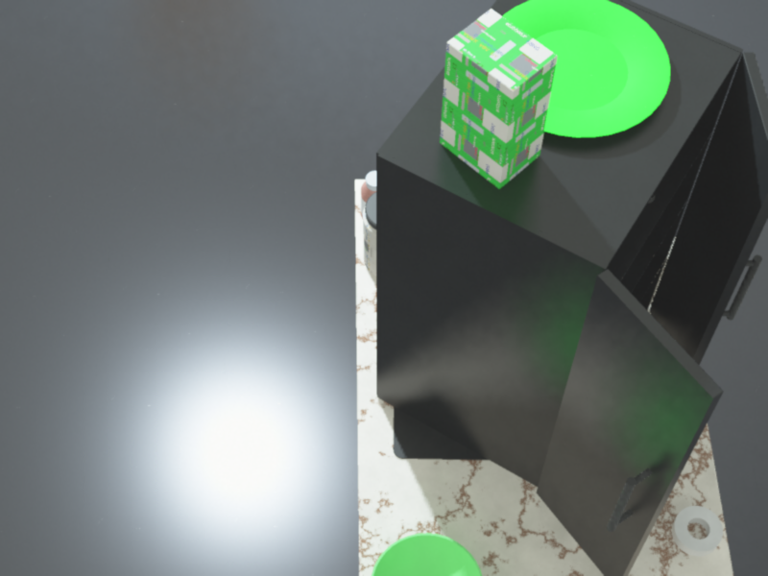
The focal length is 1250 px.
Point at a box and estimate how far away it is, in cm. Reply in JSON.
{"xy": [495, 97], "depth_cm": 125.8}
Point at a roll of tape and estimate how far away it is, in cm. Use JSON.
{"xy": [703, 519], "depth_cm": 178.0}
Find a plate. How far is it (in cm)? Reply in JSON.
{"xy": [596, 64], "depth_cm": 145.7}
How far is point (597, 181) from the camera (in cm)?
137.3
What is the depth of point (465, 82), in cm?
128.3
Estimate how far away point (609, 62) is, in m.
1.459
